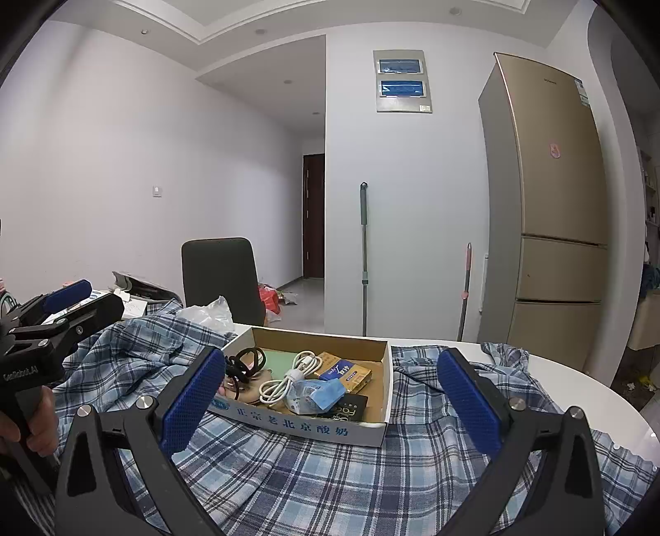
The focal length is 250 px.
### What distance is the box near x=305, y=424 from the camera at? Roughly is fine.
Maybe 9 inches.

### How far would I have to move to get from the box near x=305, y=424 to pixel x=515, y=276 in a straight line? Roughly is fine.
Close to 39 inches.

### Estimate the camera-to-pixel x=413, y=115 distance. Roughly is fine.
Roughly 47 inches from the viewpoint.

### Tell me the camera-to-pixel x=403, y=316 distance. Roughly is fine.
Its depth is about 56 inches.

